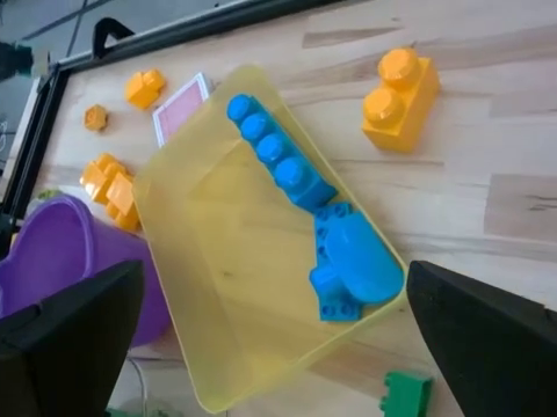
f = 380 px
What depth would a depth sensor at the camera report for the point at x=221, y=196? Reply in plain English.
Answer:
I'd estimate 41.5 centimeters.
Give me the range from the camera to the point at x=138, y=349. Reply in plain English.
Answer:
Roughly 42.2 centimeters.
Taking 60 centimeters as the threshold, is the point at x=151, y=244 beyond it from the camera? (yes/no)
Answer:
No
Does the point at x=257, y=75 appear deeper in the image than the point at x=367, y=341? (yes/no)
Answer:
Yes
